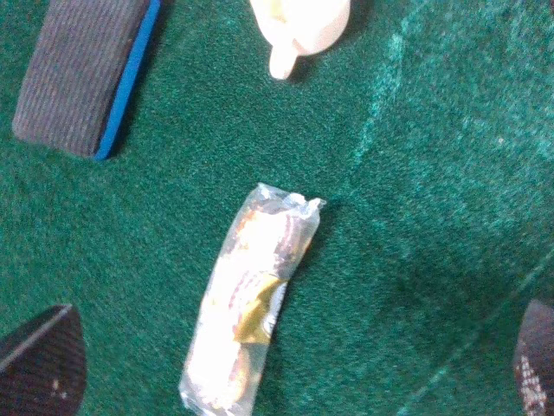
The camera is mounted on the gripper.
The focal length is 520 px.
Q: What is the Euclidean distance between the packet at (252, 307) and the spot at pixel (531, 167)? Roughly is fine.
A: 7 inches
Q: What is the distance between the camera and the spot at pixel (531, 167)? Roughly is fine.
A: 12 inches
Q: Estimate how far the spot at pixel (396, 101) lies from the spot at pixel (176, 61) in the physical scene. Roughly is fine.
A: 5 inches
